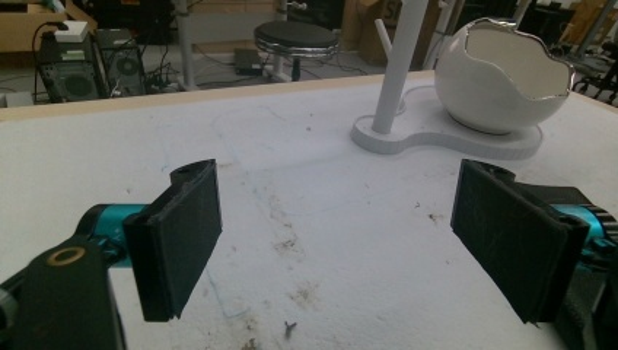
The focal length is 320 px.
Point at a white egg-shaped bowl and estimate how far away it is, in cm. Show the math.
Location: (503, 82)
Edges: (442, 50), (556, 110)
Size in the image = √((556 − 442)² + (110 − 50)²) = 129 px
Real size ≈ 12.8 cm
Depth = focal length × real size / size in the image = 320 × 12.8 / 129 = 31.8 cm
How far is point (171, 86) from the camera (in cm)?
178.8
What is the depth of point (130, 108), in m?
0.329
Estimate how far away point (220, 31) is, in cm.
170.9
